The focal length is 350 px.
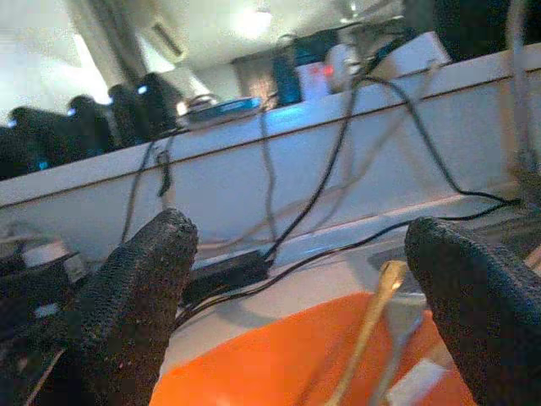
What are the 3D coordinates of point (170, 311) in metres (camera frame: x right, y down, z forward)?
(-0.025, 0.026, 0.082)

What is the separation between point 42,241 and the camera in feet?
1.811

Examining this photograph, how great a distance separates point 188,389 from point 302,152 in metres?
0.379

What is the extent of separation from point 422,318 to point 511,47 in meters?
0.457

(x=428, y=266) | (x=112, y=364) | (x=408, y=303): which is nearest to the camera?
(x=112, y=364)

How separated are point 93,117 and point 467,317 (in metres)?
0.637

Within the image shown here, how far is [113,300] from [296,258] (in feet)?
1.636

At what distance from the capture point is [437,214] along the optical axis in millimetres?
539

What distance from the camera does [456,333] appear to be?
0.255ft

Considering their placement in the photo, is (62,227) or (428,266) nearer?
(428,266)

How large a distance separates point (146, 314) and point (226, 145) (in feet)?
1.529

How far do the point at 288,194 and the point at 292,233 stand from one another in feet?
0.222

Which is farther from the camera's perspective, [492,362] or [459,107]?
[459,107]

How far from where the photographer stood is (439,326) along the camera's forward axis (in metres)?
0.086

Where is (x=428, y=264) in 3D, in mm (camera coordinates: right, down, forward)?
(41, 16, 89)

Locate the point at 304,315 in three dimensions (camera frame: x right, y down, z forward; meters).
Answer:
(0.024, 0.082, 0.246)

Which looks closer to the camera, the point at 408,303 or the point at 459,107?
the point at 408,303

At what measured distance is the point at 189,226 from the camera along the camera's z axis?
97 millimetres

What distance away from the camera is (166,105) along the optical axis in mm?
563

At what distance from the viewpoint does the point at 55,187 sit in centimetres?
53.8

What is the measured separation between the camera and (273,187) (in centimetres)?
53.0

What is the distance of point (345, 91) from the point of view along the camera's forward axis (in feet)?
1.682

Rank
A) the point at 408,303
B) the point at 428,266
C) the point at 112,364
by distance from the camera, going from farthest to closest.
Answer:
1. the point at 408,303
2. the point at 428,266
3. the point at 112,364
